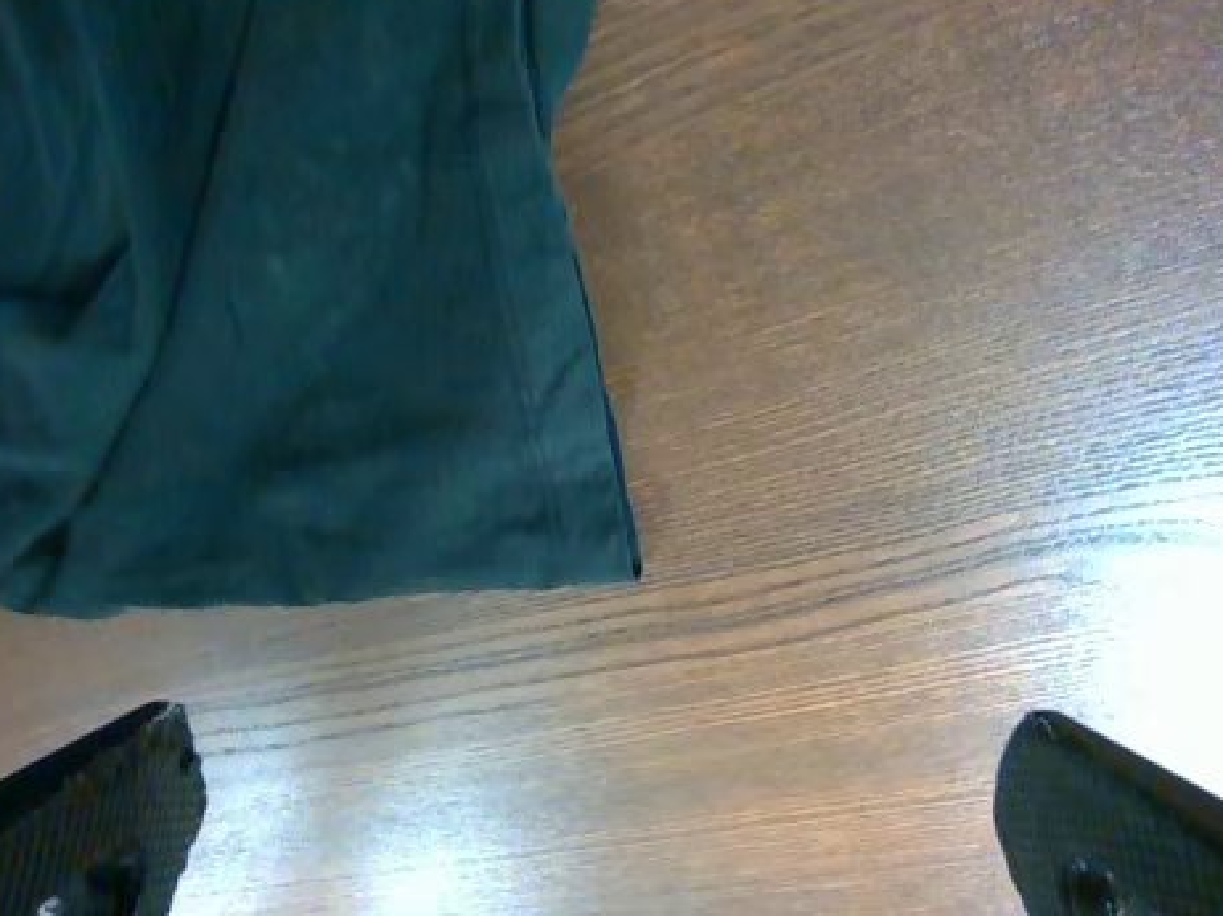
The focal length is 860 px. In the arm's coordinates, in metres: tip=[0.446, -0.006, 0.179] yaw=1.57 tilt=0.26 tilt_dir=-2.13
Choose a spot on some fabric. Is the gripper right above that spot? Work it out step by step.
Fabric: pixel (221, 387)
Going straight down, the gripper lands at: (731, 380)
Error right in the picture ≈ -0.183 m
Error up in the picture ≈ -0.013 m
Picture right, in the arm's axes = (cos(yaw), sin(yaw)) = (cos(1.57), sin(1.57)) = (0.001, 1.000)
Picture up, in the arm's axes = (-sin(yaw), cos(yaw)) = (-1.000, 0.001)
Move = error right * picture right + error up * picture up = -0.183 * (0.001, 1.000) + (-0.013) * (-1.000, 0.001) = (0.013, -0.183) m
Goal = tip + move = (0.446, -0.006) + (0.013, -0.183) = (0.459, -0.189) m
Distance to move = sqrt(0.013^2 + (-0.183)^2) = 0.183 m
Lined up (within 0.02 m)? 0.183 >= 0.02, so no
